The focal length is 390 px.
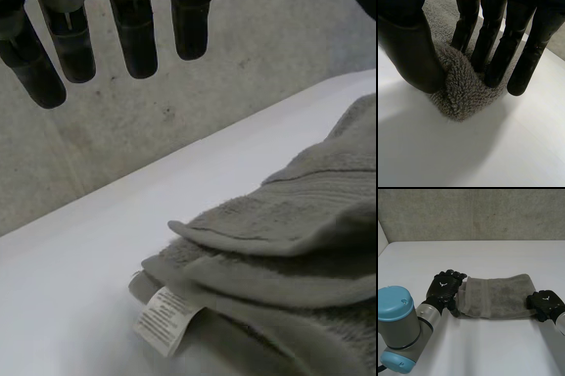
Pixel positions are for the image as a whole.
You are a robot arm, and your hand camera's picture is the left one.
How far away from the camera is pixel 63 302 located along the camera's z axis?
337 mm

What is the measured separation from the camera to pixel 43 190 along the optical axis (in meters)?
0.651

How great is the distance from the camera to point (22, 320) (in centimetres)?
33.2

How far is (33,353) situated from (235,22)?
718 millimetres

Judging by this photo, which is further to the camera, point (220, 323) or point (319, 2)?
point (319, 2)

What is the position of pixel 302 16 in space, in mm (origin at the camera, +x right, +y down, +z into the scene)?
(261, -389, 873)

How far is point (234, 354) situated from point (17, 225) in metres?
0.517

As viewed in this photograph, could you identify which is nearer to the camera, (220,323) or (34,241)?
(220,323)

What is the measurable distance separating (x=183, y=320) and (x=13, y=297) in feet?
0.709

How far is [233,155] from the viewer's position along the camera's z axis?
1.917ft

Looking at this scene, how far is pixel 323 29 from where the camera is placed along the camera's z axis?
35.66 inches

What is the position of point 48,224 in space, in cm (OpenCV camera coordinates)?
(-21.1, 5.6, 58.8)

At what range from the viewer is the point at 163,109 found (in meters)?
0.737

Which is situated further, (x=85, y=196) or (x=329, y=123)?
(x=85, y=196)

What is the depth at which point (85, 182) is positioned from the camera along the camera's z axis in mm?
683

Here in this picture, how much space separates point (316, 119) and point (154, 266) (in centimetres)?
41.7

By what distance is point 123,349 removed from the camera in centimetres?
25.3
